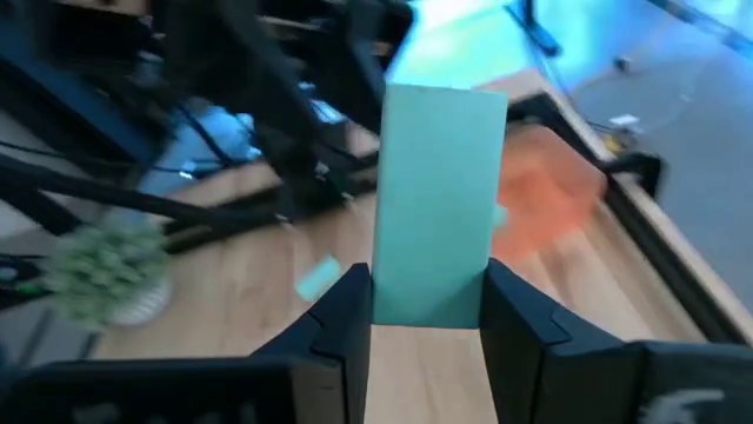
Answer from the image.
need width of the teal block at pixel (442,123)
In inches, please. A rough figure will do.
1in
